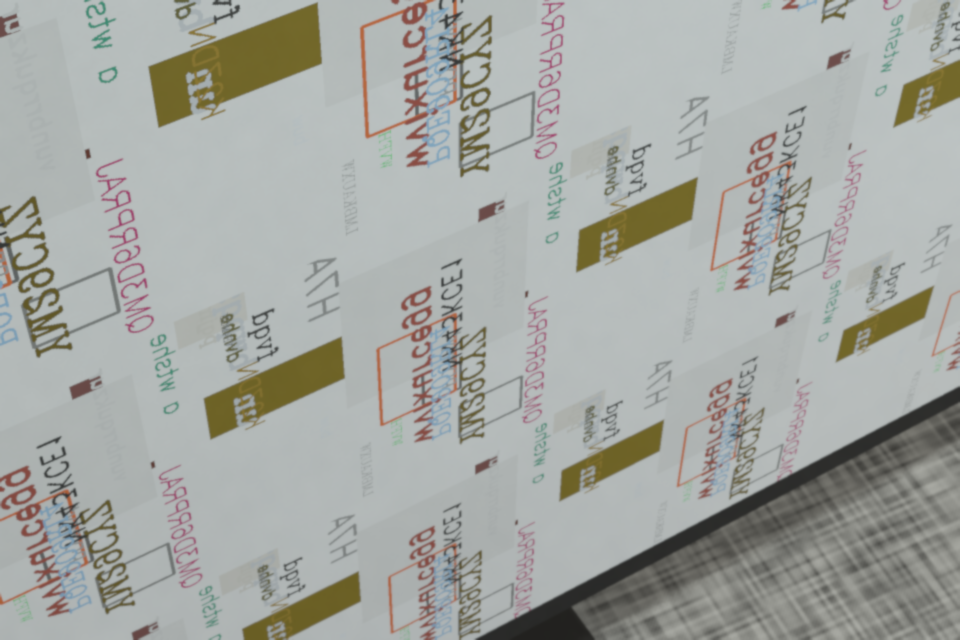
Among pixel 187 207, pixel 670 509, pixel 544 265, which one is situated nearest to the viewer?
pixel 187 207

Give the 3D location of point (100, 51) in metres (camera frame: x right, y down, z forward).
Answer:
(-0.060, -0.042, 0.301)

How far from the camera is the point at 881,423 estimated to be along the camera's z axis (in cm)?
55.5

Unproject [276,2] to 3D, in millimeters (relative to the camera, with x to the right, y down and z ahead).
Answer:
(-33, -52, 314)

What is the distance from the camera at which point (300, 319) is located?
37.5cm

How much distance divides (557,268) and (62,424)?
11.3cm

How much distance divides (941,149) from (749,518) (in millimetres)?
254

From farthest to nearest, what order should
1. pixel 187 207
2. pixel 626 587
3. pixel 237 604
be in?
1. pixel 626 587
2. pixel 237 604
3. pixel 187 207

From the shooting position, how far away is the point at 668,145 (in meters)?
0.401

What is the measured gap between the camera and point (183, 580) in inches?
16.38

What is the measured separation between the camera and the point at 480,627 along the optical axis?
50.8cm

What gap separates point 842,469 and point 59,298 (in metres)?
0.430

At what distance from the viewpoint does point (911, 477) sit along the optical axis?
2.310 ft

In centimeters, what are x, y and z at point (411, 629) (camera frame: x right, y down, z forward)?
(-1.7, 7.9, 48.8)

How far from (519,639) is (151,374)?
0.310m

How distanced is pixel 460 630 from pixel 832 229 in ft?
0.469

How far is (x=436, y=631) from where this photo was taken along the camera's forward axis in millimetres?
496

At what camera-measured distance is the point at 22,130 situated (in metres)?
0.303

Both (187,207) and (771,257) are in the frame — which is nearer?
(187,207)

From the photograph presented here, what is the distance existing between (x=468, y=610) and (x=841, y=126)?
0.160m

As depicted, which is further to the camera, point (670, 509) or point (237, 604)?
point (670, 509)

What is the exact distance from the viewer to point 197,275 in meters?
0.350

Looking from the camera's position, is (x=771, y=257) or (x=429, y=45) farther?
(x=771, y=257)
